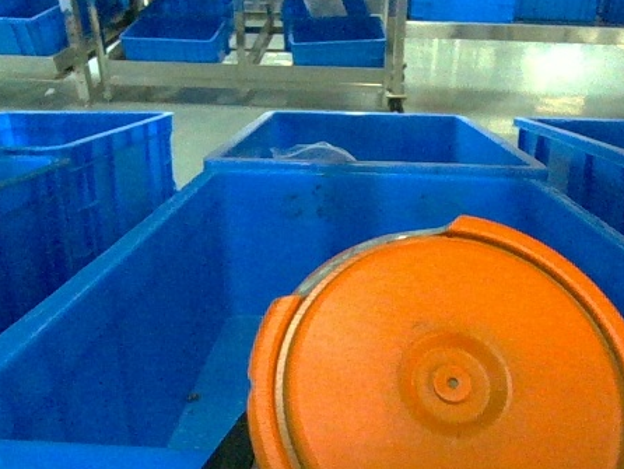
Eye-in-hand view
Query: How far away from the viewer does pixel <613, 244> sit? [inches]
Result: 14.1 in
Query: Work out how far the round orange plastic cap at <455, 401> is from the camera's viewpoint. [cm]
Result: 6.2 cm
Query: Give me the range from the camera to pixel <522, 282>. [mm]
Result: 66 mm
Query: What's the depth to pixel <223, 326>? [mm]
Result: 561 mm
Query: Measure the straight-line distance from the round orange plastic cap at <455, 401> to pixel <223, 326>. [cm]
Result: 51.5 cm
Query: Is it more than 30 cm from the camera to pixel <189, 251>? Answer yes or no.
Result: Yes
